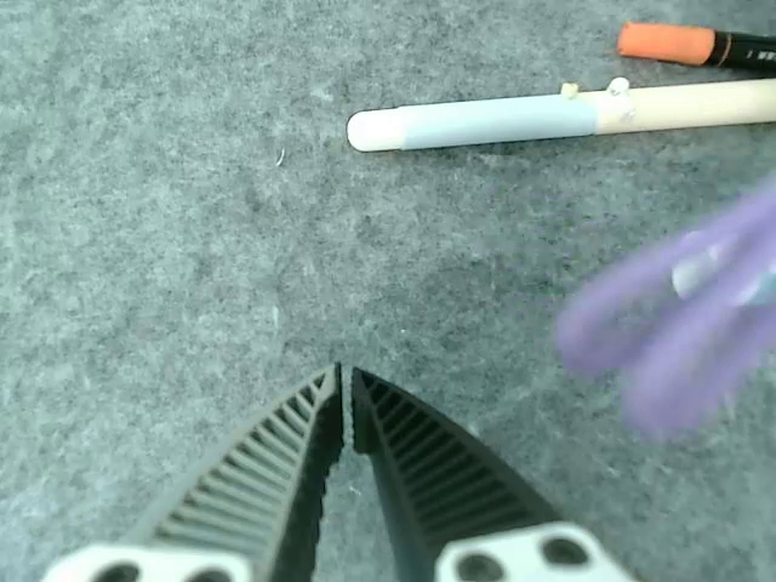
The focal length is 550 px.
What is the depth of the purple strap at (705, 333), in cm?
15.0
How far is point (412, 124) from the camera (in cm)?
15.7
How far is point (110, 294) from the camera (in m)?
0.152
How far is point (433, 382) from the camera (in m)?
0.149
